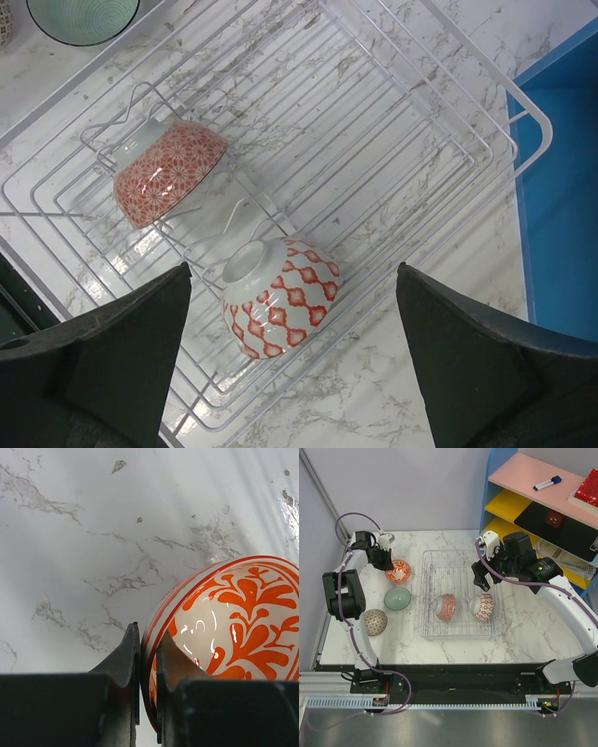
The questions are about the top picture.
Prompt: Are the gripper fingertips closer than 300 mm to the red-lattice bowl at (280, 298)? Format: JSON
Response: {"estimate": true}

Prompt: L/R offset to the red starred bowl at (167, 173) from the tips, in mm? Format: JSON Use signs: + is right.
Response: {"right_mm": -98}

